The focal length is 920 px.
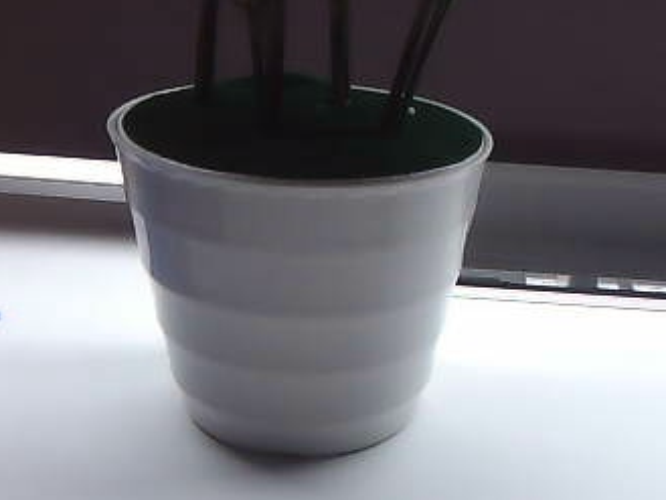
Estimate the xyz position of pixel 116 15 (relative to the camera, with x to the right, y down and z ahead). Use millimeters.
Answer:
(-148, -160, 676)

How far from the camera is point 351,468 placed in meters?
0.39

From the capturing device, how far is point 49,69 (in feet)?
2.28

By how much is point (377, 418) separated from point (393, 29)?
343 millimetres

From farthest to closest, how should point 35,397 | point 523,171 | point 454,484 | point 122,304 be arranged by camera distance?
point 523,171 → point 122,304 → point 35,397 → point 454,484

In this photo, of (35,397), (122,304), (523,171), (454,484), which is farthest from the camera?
(523,171)

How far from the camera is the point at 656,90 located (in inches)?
25.45

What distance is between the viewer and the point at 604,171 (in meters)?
0.67

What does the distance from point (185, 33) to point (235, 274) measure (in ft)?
1.20

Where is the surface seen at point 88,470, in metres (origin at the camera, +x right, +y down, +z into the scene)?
(-0.101, 0.091, 0.386)

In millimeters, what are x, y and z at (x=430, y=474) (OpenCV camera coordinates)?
(41, 96, 385)

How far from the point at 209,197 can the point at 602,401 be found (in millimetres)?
226

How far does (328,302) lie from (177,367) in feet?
0.30

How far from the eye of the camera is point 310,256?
0.34m

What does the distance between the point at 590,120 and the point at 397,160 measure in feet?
0.98

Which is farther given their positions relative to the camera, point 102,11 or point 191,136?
point 102,11

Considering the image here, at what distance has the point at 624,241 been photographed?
643 millimetres

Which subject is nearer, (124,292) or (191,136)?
(191,136)

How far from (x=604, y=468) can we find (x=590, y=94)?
34.1 centimetres

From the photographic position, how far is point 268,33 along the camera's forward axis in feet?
1.19

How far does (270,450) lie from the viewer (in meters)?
0.39

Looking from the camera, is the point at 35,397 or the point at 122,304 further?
the point at 122,304

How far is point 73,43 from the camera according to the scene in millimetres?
686
